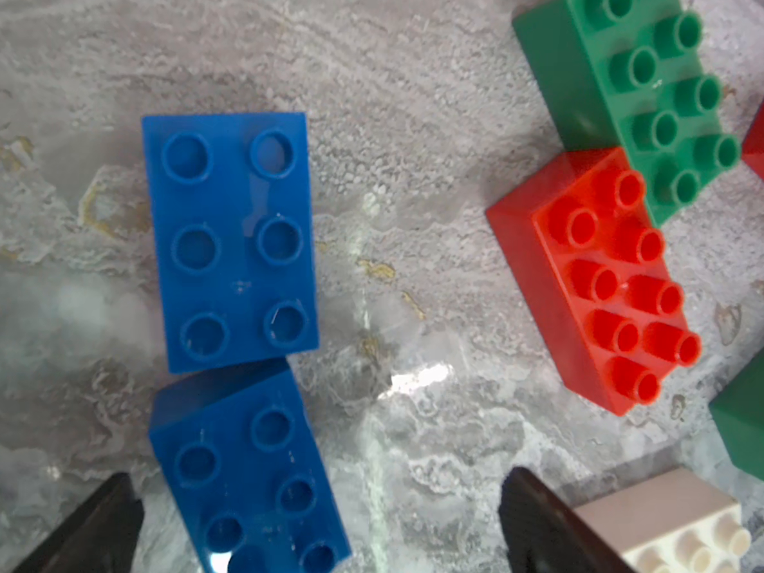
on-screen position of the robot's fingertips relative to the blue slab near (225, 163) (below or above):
below
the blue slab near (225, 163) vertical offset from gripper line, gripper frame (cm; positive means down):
-6.3
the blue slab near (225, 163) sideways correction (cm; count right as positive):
-1.9
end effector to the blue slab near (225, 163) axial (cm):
2.0
